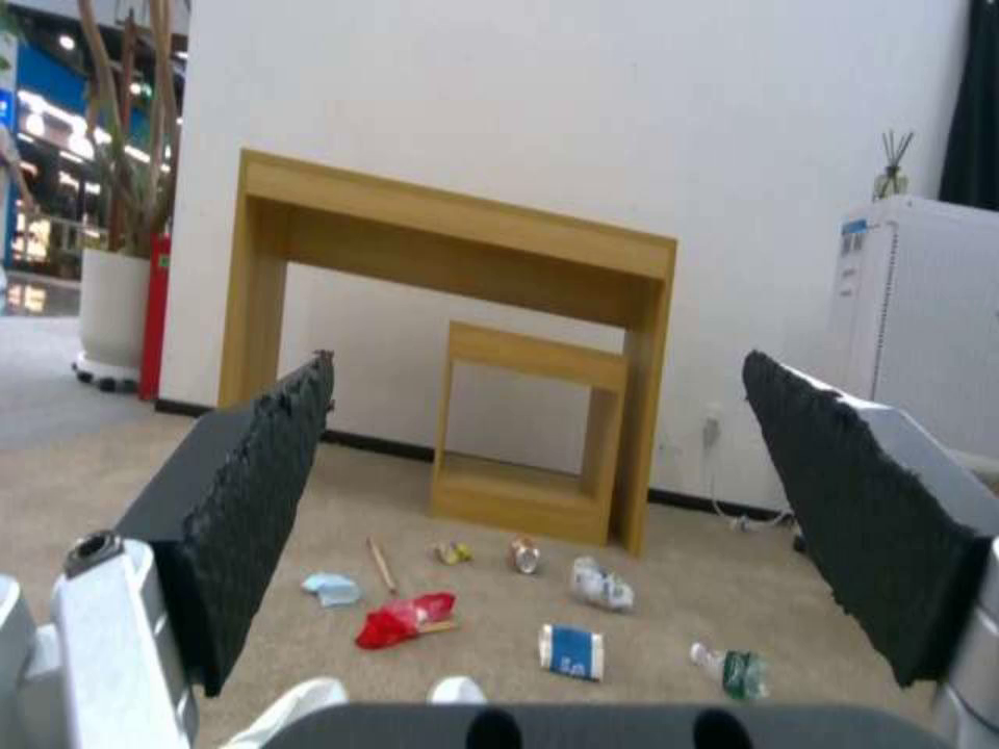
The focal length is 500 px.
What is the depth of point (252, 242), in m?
1.517
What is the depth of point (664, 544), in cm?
172.4
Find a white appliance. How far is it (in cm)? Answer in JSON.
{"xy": [914, 315], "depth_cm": 162.0}
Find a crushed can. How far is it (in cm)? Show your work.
Location: (570, 651)
Edge pixels: (539, 647), (603, 658)
Span in the image = sqrt((603 - 539)^2 + (658 - 647)^2) = 65 px
Physical span ≈ 12.3 cm
Depth = focal length * physical span / span in the image = 500 * 12.3 / 65 = 94.6 cm
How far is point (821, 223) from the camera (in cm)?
218.4
